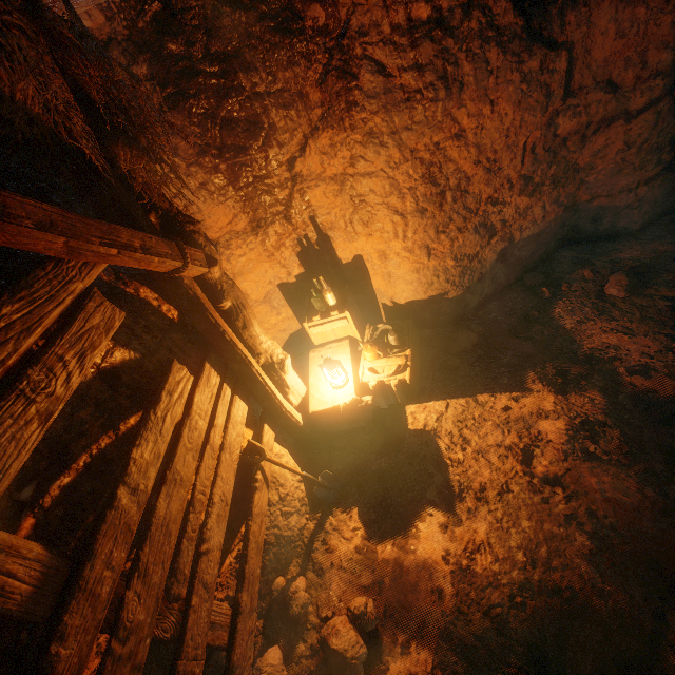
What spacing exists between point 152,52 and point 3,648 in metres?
4.57

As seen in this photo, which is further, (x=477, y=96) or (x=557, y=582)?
(x=477, y=96)

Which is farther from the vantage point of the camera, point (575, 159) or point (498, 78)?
point (575, 159)

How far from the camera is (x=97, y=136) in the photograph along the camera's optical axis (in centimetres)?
226

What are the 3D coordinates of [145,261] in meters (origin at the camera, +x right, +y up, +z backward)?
(-1.21, 0.48, -2.12)

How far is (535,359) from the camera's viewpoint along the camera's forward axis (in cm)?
405

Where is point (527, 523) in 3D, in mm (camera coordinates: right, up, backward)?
(1647, -1611, -2920)

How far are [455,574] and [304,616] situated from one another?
4.82ft

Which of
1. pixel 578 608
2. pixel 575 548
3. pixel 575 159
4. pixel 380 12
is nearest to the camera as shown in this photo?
pixel 578 608

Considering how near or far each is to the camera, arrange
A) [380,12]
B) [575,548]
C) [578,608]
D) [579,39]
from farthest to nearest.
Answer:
[579,39] > [380,12] > [575,548] > [578,608]

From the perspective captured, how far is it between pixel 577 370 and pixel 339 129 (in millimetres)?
3743

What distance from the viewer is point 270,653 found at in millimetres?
2941

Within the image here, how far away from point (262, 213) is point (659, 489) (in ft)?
16.1

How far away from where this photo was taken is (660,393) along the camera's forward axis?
11.1 feet

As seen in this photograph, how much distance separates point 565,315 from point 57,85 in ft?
17.6

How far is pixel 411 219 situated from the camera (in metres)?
4.25

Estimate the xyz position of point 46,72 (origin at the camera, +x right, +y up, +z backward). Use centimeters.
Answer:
(-158, 145, -184)

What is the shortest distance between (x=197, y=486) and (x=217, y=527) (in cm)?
35

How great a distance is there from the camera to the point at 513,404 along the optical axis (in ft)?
12.1

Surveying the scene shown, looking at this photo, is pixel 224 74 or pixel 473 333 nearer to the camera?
pixel 224 74

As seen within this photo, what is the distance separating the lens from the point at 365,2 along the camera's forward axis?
2922 mm

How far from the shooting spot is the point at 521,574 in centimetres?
268

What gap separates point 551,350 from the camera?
420cm
